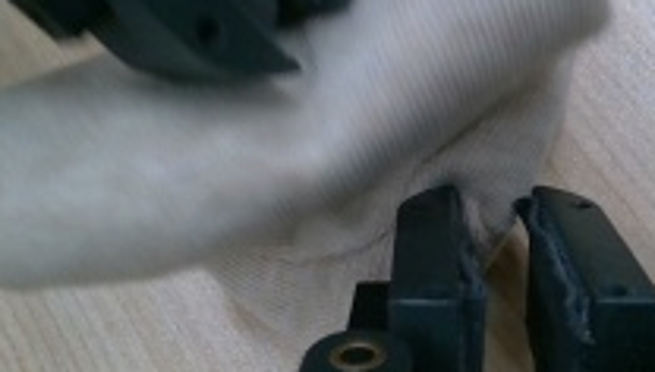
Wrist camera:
How far is the point at (96, 29) from where the picture was taken? 3.1in
what's the real distance the point at (96, 29) to the point at (606, 181) 3.2in
What's nearer the camera in this picture, the point at (181, 111) or the point at (168, 313)? the point at (181, 111)
Checking: how far is the point at (11, 17) from the point at (206, 171)? 3.8in
Please compare the point at (11, 17) and the point at (108, 156) and say which is nearer to the camera. the point at (108, 156)
